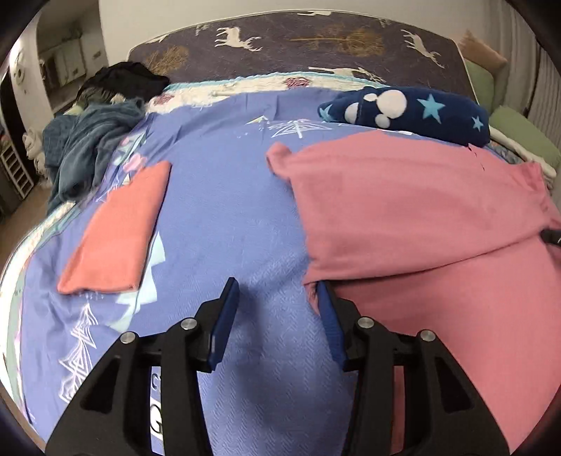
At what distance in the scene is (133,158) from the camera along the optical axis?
45.7cm

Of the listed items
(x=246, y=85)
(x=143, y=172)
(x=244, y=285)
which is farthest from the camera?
(x=246, y=85)

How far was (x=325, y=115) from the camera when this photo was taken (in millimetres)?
404

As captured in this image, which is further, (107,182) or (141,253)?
(107,182)

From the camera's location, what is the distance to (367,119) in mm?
356

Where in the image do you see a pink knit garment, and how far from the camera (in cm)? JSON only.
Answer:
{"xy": [413, 196], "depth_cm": 14.5}

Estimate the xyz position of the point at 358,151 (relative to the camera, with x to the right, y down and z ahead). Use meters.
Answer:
(0.085, -0.082, 0.209)

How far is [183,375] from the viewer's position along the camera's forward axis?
49 mm

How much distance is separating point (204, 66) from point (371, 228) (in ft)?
3.452

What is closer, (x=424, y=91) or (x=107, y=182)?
(x=424, y=91)

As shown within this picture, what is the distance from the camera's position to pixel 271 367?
0.338 feet

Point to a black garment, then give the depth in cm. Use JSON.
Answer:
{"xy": [126, 81], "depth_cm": 61.7}

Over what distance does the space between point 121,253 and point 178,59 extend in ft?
3.496

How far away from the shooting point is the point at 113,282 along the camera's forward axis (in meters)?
0.220

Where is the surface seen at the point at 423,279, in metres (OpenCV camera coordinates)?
(0.089, 0.031, 0.108)

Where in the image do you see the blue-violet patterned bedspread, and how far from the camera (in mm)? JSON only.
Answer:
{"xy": [224, 196], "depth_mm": 233}

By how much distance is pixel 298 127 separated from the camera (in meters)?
0.297

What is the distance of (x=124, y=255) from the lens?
24.5 centimetres

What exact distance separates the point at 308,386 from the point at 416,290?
81mm

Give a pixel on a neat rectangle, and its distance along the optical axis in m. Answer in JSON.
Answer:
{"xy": [123, 227], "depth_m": 0.283}

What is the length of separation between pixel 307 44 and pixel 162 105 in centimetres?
69.8
